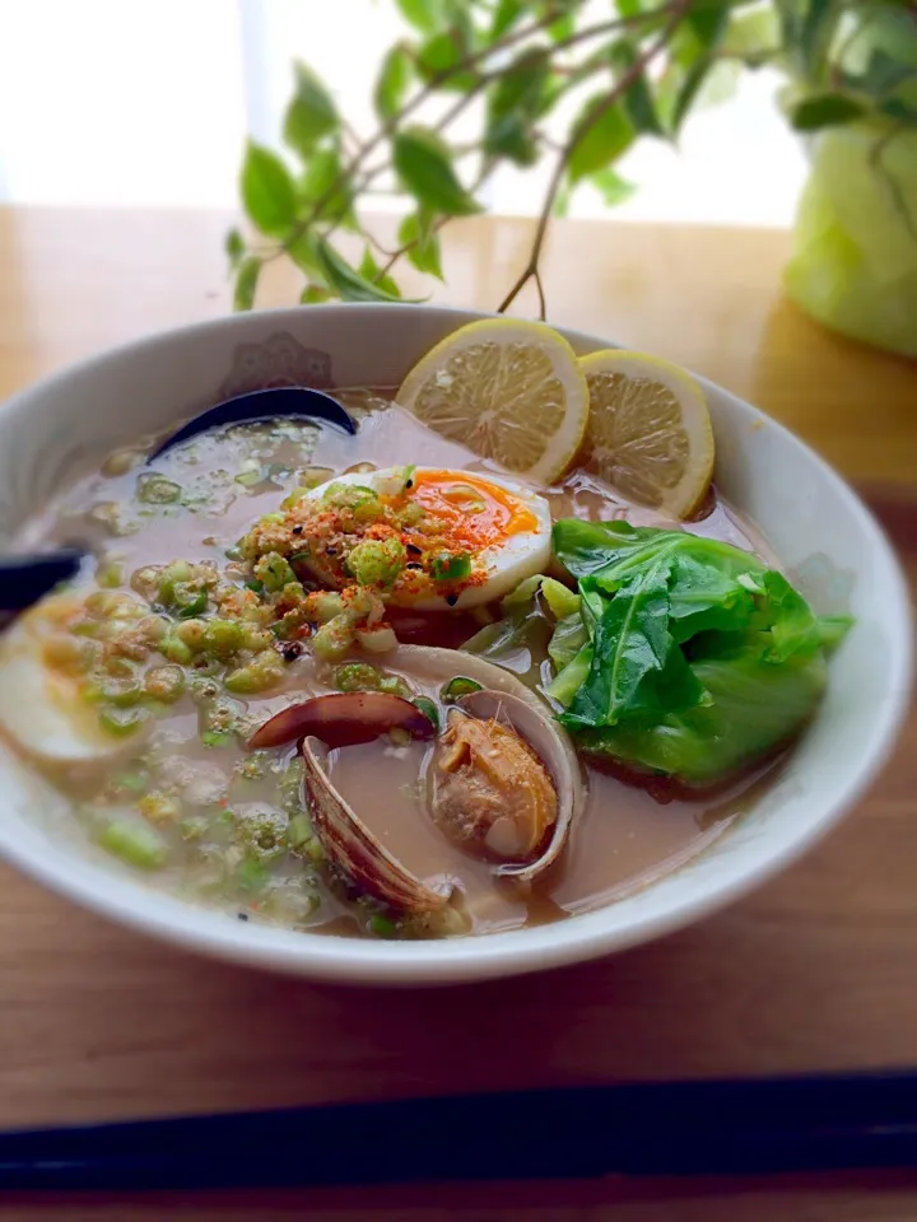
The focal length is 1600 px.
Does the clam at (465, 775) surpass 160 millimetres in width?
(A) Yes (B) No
B
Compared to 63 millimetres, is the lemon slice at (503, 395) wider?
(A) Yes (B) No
B
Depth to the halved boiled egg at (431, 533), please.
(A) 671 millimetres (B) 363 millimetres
B
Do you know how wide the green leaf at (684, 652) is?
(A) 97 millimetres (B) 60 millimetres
B
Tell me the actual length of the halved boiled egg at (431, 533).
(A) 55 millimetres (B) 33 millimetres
A
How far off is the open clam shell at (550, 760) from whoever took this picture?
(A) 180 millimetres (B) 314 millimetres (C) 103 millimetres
B
